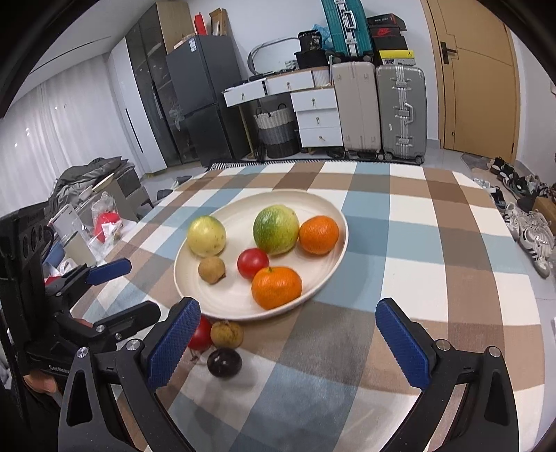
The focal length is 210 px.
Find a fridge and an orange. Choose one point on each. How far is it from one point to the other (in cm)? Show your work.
Fridge: at (203, 68), depth ≈ 133.1 cm
Orange: at (275, 286), depth ≈ 15.7 cm
Gap across the image ≈ 174.9 cm
Depth gap = 133.1 − 15.7 = 117.4 cm
Straight-line distance = √(gap across the image² + depth gap²) = √(174.9² + 117.4²) = 210.6 cm
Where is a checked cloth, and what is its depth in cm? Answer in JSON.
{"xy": [321, 382], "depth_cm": 12.7}
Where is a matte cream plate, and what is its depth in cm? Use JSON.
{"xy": [228, 298], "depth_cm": 19.8}
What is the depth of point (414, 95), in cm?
96.7
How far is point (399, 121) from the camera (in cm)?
115.0
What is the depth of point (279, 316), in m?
0.18
